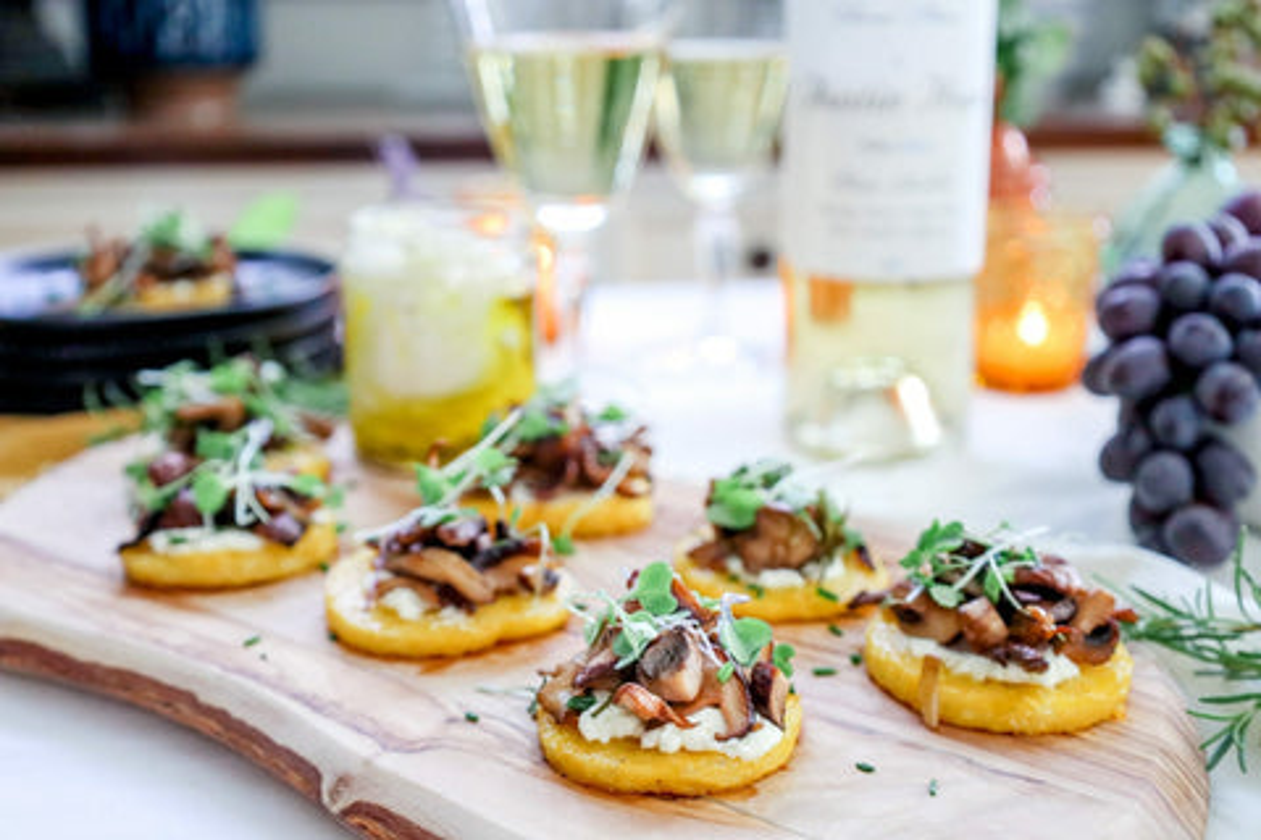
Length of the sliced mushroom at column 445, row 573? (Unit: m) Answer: 0.030 m
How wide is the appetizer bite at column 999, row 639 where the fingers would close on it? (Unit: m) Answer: 0.064 m
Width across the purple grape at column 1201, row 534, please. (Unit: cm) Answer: 2.2 cm
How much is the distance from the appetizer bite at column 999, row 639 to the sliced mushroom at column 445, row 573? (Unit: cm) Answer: 15.0 cm
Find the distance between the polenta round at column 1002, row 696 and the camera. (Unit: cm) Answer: 58.3 cm
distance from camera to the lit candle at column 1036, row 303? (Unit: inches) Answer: 34.1 in
